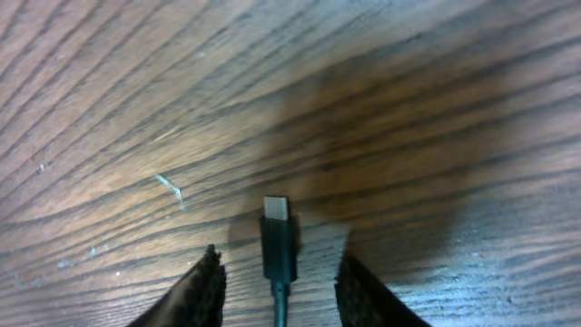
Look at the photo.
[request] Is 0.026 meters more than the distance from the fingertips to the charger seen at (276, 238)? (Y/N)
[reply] Y.
